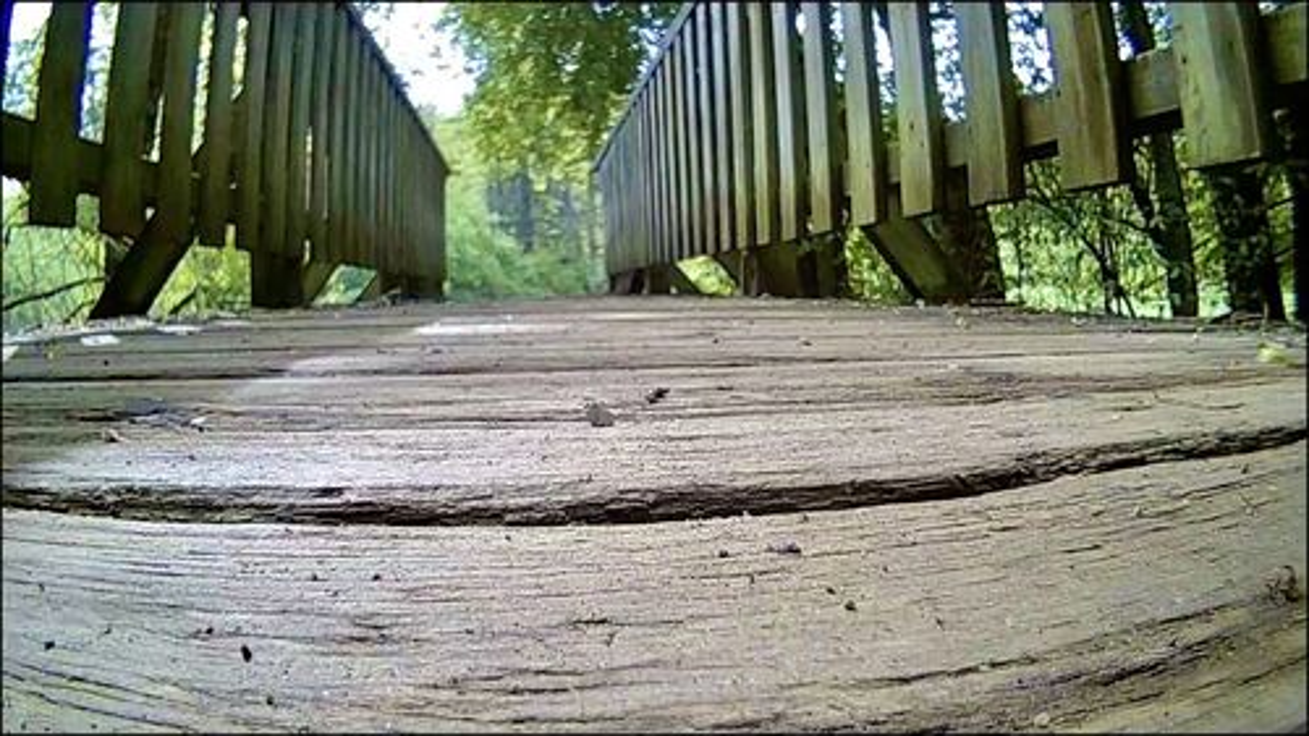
[request] Camera-wise, the weathered wooden plank at pixel x=692, y=145 or the surface at x=954, y=608, which is closer?
[reply] the surface at x=954, y=608
[request] If I'm looking through this camera, how far away is the surface at x=946, y=585?
[reply] approx. 1.44 m
[request] Range to the surface at x=1197, y=632?
[reply] approx. 1.39 m
[request] Depth reading at the surface at x=1237, y=210?
[reply] approx. 2.89 m
[request] need distance the surface at x=1197, y=632 to the weathered wooden plank at pixel x=692, y=145
[reply] approx. 3.73 m
[request] distance from the surface at x=1237, y=210 to the surface at x=946, y=585?
[reply] approx. 1.87 m
